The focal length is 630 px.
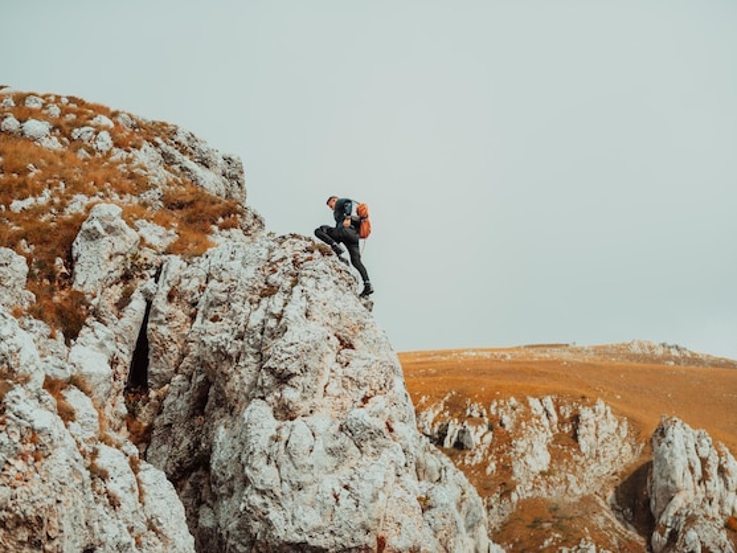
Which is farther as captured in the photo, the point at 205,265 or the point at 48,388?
the point at 205,265

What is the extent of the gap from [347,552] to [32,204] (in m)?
21.5

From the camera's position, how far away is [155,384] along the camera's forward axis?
26.5m

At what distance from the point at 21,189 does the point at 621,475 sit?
74.5m

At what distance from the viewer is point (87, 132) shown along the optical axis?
132 feet

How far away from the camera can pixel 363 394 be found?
78.7ft

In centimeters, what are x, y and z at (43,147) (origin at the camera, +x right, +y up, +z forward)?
(-1880, 745, 3635)

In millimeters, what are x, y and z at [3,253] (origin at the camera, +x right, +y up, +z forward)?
(-14450, 915, 24906)

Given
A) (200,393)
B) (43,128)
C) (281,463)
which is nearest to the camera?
(281,463)

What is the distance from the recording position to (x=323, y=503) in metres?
20.5

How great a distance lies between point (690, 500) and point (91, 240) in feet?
231

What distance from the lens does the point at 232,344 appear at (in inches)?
982

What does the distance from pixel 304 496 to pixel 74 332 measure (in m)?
11.3

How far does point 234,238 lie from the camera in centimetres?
3459

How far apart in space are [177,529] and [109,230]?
1421cm

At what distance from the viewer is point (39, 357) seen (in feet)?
63.2

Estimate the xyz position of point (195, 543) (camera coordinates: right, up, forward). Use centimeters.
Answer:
(-608, -935, 2207)

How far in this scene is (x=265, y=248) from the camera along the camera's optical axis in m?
28.9

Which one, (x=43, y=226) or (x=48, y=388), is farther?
(x=43, y=226)

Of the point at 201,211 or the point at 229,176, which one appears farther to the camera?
the point at 229,176

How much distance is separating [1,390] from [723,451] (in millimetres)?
82943

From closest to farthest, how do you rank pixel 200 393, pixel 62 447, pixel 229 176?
pixel 62 447 → pixel 200 393 → pixel 229 176

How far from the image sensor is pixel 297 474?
2081 cm
